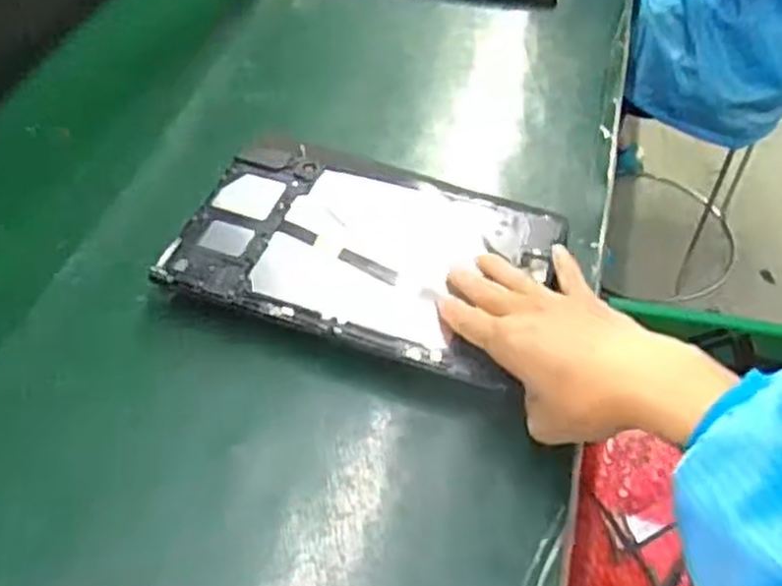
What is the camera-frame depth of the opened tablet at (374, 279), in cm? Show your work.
Edges: (148, 271), (510, 380)
Real size parallel to the image plane ≈ 25.5 cm
Size in the image = √((510 - 148)² + (380 - 271)²) = 378 px
Focal length ≈ 790 px
Depth = focal length × real size / size in the image = 790 × 25.5 / 378 = 53.3 cm
